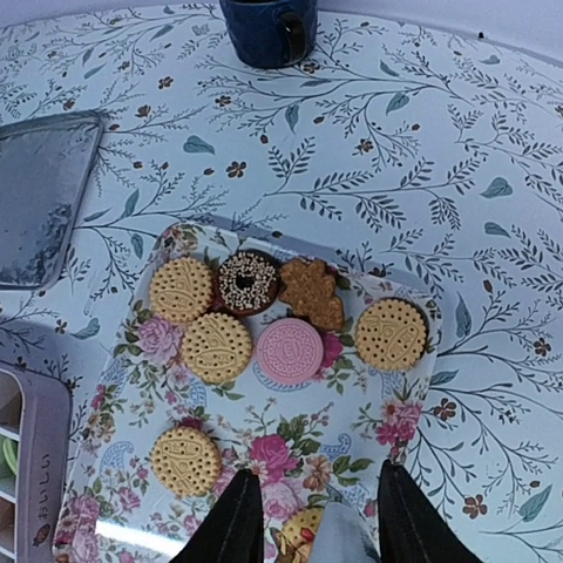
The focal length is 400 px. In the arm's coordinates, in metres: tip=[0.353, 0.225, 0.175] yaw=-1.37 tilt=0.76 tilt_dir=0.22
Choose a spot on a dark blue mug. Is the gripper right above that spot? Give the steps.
Dark blue mug: pixel (272, 32)
Where the gripper would land: (325, 438)
Offset right in the image ≈ -0.034 m
Offset up in the image ≈ 0.316 m
Image right, in the arm's axes = (cos(yaw), sin(yaw)) = (cos(-1.37), sin(-1.37)) = (0.199, -0.980)
Image up, in the arm's axes = (-sin(yaw), cos(yaw)) = (0.980, 0.199)
Move = offset right × image right + offset up × image up = -0.034 × (0.199, -0.980) + 0.316 × (0.980, 0.199) = (0.303, 0.096) m
Goal = tip + move = (0.353, 0.225) + (0.303, 0.096) = (0.656, 0.321) m
Length of the move = √(0.303² + 0.096²) = 0.318 m
Lined up (within 0.02 m)? 0.318 ≥ 0.02, so no
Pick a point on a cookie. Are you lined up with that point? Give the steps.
Cookie: pixel (187, 460)
Where the gripper would land: (325, 438)
Offset right in the image ≈ -0.090 m
Offset up in the image ≈ -0.015 m
Image right, in the arm's axes = (cos(yaw), sin(yaw)) = (cos(-1.37), sin(-1.37)) = (0.199, -0.980)
Image up, in the arm's axes = (-sin(yaw), cos(yaw)) = (0.980, 0.199)
Move = offset right × image right + offset up × image up = -0.090 × (0.199, -0.980) + (-0.015) × (0.980, 0.199) = (-0.033, 0.085) m
Goal = tip + move = (0.353, 0.225) + (-0.033, 0.085) = (0.320, 0.310) m
Length of the move = √((-0.033)² + 0.085²) = 0.091 m
Lined up (within 0.02 m)? 0.091 ≥ 0.02, so no
